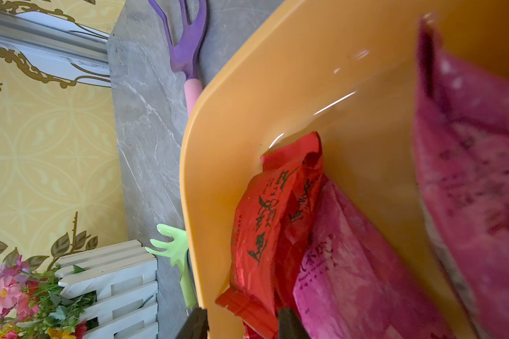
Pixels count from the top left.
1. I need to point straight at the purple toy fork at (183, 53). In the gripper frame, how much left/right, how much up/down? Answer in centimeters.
To line the gripper up with the purple toy fork at (183, 53) in its own frame, it should move 5.9 centimeters left and 10.3 centimeters up.
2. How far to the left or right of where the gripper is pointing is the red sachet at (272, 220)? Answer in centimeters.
Probably 1.8 centimeters right.
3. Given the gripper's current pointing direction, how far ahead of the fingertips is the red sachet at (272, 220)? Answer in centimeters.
3.6 centimeters more.
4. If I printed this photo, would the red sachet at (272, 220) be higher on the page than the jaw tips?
Yes.
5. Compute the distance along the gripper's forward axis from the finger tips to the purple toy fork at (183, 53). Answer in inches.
The purple toy fork at (183, 53) is 8.2 inches ahead.
